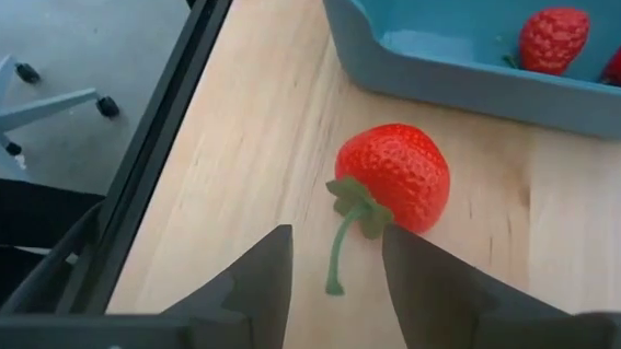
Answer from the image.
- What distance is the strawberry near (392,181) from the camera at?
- The estimated depth of the strawberry near (392,181) from the camera is 112 mm.
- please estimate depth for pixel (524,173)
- Pixel (524,173) is at a depth of 139 mm.
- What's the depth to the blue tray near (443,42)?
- Relative to the camera, the blue tray near (443,42) sits at a depth of 165 mm.
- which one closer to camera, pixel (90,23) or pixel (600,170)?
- Of pixel (600,170) and pixel (90,23), the one nearer the lens is pixel (600,170).
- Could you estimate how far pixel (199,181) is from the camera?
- The distance between the camera and pixel (199,181) comes out to 153 mm.
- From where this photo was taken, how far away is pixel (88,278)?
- The camera depth at pixel (88,278) is 140 mm.
